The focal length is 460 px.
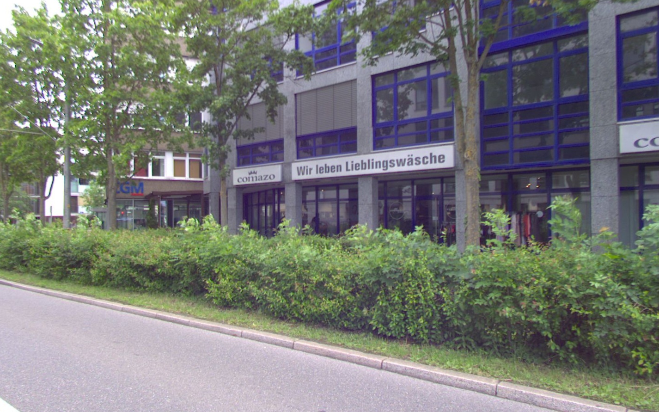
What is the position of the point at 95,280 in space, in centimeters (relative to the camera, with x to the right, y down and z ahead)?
(-513, 160, 971)

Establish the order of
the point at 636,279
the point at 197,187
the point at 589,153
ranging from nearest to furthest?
1. the point at 636,279
2. the point at 589,153
3. the point at 197,187

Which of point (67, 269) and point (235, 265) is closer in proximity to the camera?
point (235, 265)

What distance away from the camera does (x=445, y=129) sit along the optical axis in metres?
15.8

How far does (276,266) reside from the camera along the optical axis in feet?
22.2

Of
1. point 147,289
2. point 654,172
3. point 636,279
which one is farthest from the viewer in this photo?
point 654,172

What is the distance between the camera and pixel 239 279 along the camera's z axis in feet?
24.3

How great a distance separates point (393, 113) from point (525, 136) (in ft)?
19.0

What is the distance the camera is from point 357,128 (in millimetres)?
17633

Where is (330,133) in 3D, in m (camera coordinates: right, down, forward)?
(0.01, -2.79, 18.54)

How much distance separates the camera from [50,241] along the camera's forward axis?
1139 centimetres

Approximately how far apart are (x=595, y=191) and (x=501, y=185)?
7429 mm

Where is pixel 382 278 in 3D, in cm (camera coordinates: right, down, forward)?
(62, 85, 557)

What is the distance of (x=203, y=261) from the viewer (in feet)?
25.1

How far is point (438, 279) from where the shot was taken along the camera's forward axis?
17.7 feet

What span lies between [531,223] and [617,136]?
4105 millimetres

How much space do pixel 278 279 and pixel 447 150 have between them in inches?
402

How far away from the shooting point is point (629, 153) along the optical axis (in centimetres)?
1268

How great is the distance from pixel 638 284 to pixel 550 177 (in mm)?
12817

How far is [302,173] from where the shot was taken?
1900cm

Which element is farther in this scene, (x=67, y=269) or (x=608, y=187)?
(x=608, y=187)

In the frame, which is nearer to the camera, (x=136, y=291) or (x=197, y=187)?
(x=136, y=291)

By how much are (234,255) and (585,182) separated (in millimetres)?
13014
